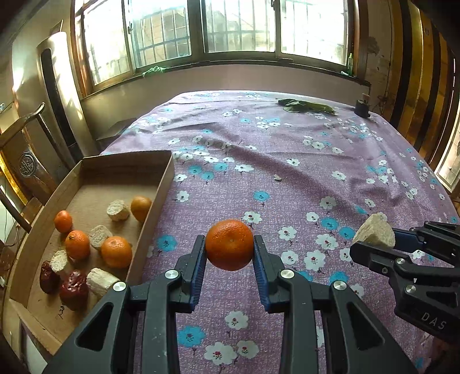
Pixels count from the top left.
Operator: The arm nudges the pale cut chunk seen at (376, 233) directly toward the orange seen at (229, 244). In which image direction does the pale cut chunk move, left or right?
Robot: left
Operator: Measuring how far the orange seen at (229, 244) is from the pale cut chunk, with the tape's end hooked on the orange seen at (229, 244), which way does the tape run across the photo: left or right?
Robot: right
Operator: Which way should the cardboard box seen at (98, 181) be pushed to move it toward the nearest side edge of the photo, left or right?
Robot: left
